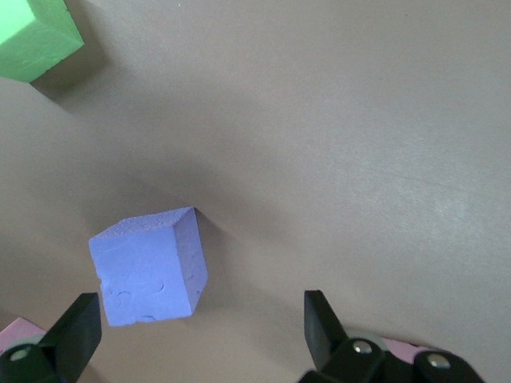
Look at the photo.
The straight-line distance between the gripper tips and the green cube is 20.3 centimeters.
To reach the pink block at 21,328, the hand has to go left.
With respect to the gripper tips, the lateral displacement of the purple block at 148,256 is 3.7 centimeters to the left.
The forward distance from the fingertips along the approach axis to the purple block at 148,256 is 5.6 centimeters.
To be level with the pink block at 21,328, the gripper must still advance 11.9 centimeters.
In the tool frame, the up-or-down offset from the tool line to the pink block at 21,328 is 9.0 centimeters down.
